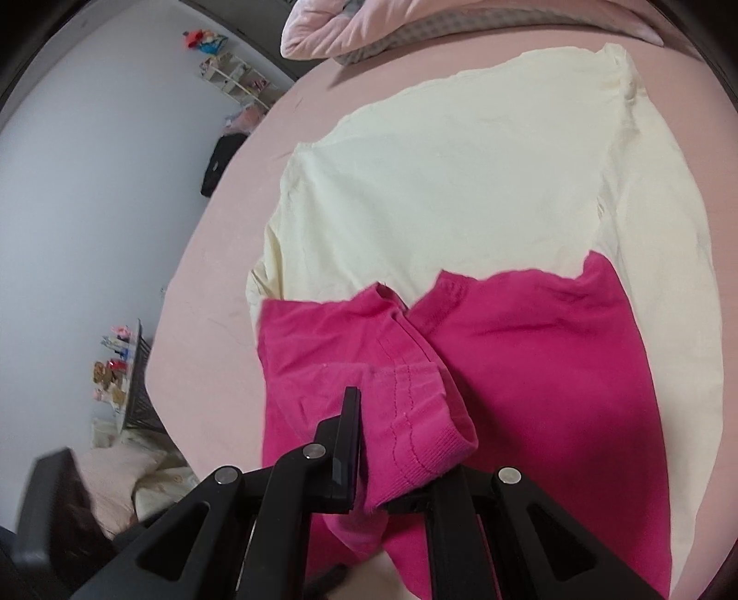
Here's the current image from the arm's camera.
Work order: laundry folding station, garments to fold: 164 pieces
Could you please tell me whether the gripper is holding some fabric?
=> Yes, it is.
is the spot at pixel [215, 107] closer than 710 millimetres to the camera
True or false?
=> false
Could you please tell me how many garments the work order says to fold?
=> 164 pieces
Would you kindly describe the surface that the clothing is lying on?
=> It is lying on a soft, light pink surface that looks like a bed.
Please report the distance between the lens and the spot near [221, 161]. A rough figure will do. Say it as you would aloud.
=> one thousand five hundred fifty-four millimetres
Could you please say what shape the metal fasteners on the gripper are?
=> Round
